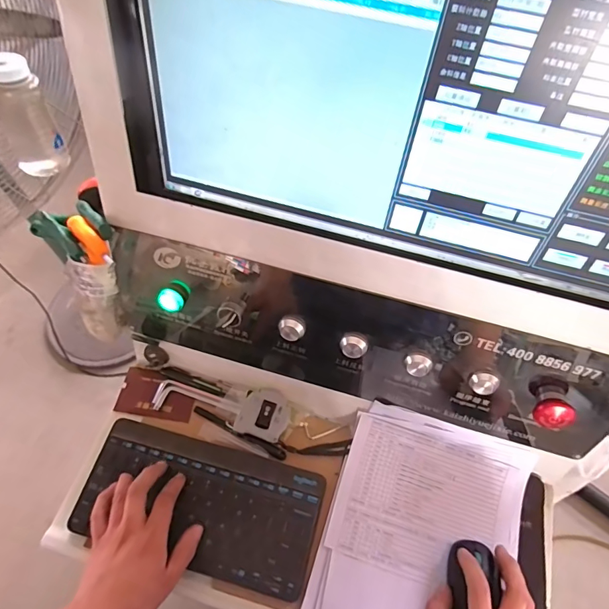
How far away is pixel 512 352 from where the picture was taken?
0.432m

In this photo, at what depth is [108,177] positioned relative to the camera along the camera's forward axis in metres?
0.442

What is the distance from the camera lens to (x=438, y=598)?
18.21 inches

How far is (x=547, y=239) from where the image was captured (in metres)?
0.372

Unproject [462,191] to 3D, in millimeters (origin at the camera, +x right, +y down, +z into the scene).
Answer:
(136, -97, 366)

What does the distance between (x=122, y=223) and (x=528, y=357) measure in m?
0.449

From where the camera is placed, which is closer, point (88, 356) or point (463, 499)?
point (463, 499)

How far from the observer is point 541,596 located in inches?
19.11

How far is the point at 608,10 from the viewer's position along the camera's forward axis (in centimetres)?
26.5

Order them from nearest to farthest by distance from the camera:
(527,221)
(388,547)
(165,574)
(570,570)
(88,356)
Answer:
(527,221) < (165,574) < (388,547) < (570,570) < (88,356)

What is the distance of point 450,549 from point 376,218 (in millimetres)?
398

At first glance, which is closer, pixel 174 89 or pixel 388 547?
pixel 174 89

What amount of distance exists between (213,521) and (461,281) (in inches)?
15.38

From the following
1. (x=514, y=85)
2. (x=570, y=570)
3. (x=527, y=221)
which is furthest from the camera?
(x=570, y=570)

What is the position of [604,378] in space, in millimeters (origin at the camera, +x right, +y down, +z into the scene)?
(296, 72, 414)

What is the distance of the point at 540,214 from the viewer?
35.9 cm

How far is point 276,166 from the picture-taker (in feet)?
1.345

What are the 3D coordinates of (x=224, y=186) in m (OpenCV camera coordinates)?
(-0.080, -0.118, 0.434)

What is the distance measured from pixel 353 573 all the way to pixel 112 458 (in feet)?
1.052

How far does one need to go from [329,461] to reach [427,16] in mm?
483

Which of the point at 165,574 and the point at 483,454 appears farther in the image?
the point at 483,454

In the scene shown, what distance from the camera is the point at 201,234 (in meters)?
0.449

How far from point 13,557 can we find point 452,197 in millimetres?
1654
